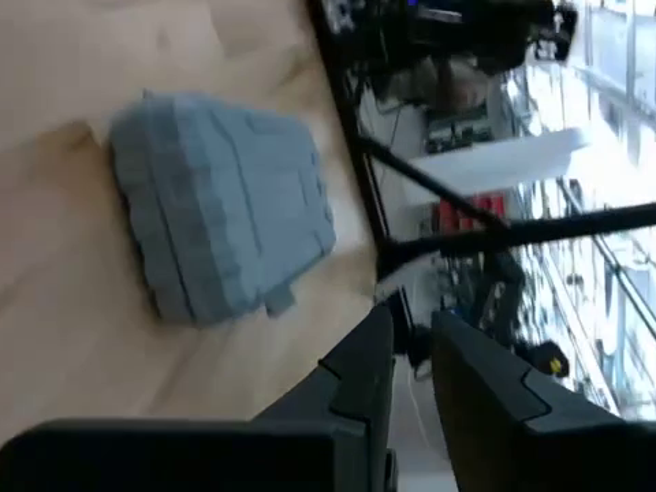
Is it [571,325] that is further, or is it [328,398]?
[571,325]

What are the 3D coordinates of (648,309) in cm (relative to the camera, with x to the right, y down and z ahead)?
(260.5, 51.7, 335.2)

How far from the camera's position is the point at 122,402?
0.213 meters

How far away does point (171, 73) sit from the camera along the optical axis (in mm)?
291

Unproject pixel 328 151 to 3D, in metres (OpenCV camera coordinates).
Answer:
(0.002, -0.125, 0.588)

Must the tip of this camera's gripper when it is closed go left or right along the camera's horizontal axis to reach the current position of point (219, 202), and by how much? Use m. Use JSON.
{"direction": "left", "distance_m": 0.074}

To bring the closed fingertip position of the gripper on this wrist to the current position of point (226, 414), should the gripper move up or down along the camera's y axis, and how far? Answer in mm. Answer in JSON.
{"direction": "down", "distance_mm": 88}

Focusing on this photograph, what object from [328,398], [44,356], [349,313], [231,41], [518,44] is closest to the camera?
[328,398]

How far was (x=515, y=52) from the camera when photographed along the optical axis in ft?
1.546

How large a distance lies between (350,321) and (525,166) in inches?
136.74

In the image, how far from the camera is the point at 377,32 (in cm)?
63.3

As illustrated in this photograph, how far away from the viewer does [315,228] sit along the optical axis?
349mm

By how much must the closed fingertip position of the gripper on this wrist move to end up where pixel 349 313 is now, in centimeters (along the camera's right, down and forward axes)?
(0.8, 6.5, 45.2)

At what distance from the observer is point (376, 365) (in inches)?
2.90

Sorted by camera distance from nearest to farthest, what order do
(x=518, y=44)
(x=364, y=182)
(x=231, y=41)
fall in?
(x=231, y=41) → (x=518, y=44) → (x=364, y=182)

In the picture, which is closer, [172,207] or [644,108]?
[172,207]

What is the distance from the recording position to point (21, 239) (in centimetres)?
18.2

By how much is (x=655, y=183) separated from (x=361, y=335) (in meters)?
4.304

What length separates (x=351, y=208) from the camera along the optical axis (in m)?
0.654

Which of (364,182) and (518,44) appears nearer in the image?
(518,44)

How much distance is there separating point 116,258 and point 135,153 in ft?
0.171

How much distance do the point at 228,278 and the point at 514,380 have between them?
183 millimetres

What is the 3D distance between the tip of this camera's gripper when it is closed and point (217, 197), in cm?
14.8

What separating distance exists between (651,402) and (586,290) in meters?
1.020

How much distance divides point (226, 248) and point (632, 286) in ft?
13.738

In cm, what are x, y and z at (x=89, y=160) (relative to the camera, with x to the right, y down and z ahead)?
(-11.2, -4.0, 21.9)

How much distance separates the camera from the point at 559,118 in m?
4.290
